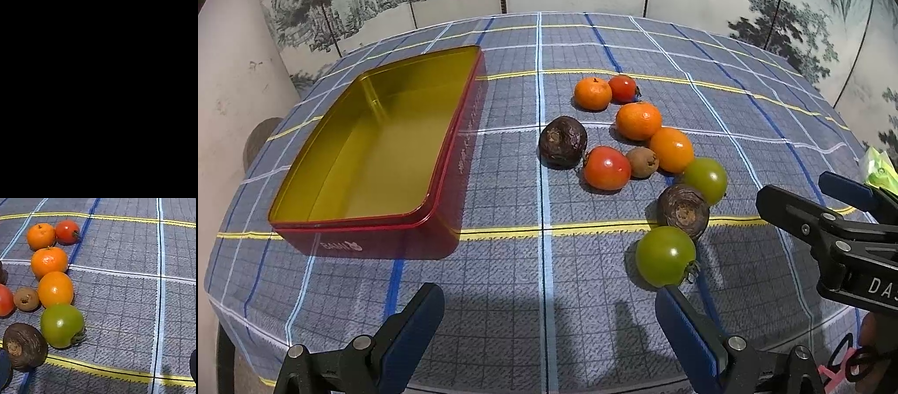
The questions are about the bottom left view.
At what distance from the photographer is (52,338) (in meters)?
0.166

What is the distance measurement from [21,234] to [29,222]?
30 millimetres

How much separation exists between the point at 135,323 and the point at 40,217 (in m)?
0.238

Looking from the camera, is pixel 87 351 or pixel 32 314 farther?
pixel 32 314

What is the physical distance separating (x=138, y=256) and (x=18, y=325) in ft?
0.516

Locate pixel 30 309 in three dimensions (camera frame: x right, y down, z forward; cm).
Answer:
(-6.6, 1.4, 20.3)

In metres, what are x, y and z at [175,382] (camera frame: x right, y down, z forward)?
(0.063, 0.071, 0.156)

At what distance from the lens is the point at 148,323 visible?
193 millimetres

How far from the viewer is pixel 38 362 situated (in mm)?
166

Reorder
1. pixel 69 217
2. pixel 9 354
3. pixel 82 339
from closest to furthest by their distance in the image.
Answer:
pixel 9 354, pixel 82 339, pixel 69 217

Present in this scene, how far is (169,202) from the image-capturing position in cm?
32.4

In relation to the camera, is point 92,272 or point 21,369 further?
point 92,272

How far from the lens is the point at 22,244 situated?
0.934 feet

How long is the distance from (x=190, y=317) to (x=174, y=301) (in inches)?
0.95

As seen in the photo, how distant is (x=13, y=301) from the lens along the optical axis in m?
0.202

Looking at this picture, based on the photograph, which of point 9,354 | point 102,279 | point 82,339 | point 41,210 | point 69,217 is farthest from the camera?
point 41,210

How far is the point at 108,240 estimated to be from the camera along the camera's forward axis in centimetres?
27.0

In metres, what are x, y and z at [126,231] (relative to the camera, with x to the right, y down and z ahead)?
(0.039, -0.088, 0.280)

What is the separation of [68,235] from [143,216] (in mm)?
121

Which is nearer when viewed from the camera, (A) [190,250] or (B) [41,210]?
(A) [190,250]

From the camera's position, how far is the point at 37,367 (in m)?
0.174

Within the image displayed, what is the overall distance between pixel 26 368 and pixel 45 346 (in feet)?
0.079

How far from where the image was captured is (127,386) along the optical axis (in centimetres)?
15.9
